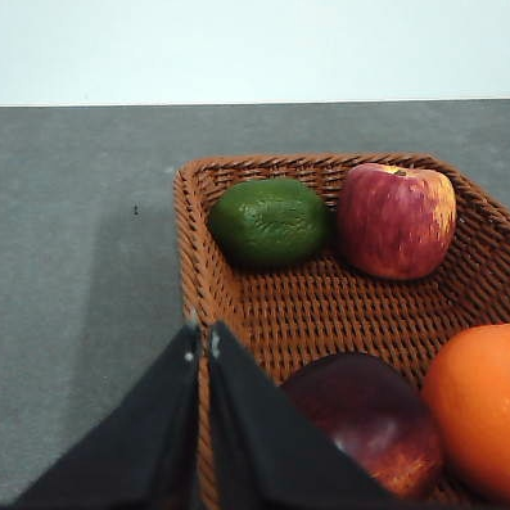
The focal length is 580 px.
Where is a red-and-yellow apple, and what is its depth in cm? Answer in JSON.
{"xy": [396, 211], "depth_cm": 34.0}
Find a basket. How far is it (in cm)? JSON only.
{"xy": [314, 310], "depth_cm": 34.7}
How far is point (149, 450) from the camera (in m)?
0.079
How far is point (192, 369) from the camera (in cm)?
10.4
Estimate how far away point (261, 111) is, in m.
0.732
